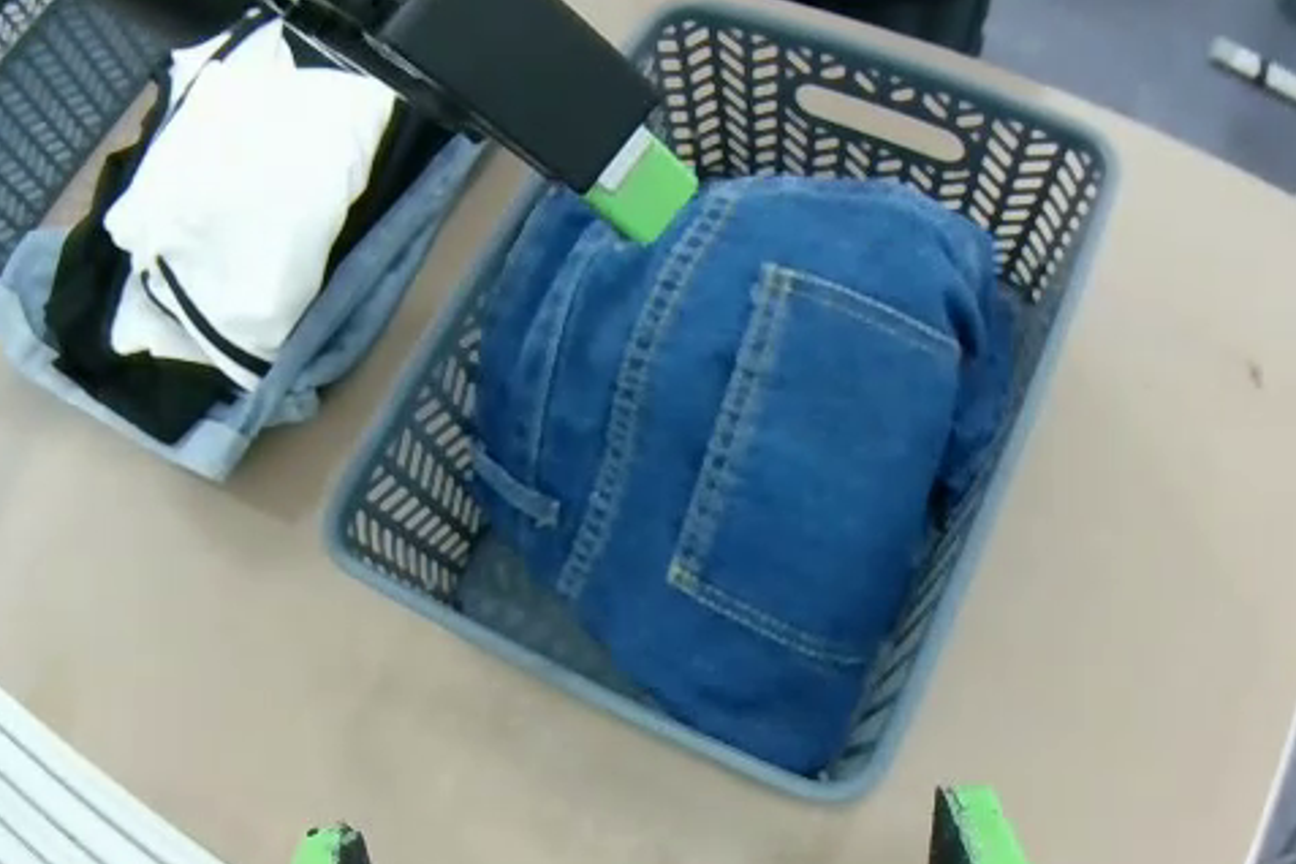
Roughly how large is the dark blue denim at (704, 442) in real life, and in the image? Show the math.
True span ≈ 20.6 cm
Endpoints: (604, 645), (833, 183)
Apparent span = √((833 - 604)² + (645 - 183)²) = 516 px
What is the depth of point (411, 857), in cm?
43.8
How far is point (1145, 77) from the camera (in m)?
1.591
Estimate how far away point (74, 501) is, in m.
0.503
